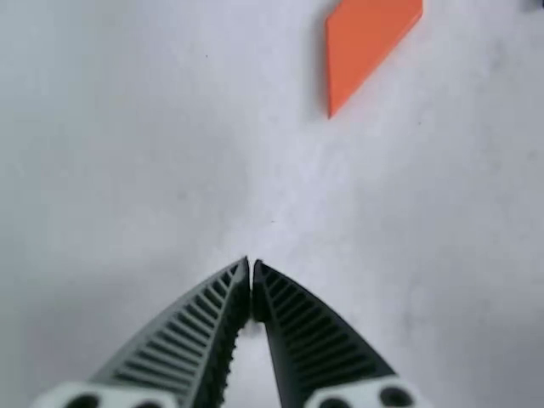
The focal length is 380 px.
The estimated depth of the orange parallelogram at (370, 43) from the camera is 13.6 cm.
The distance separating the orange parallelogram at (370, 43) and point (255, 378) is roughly 13.4 cm.
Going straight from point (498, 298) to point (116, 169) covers 15.8 cm.
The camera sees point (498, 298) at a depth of 14.8 cm.
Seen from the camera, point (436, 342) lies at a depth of 15.0 cm.
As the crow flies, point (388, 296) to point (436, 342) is 2.6 cm.
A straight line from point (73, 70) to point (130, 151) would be 3.9 cm long.
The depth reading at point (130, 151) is 15.3 cm.
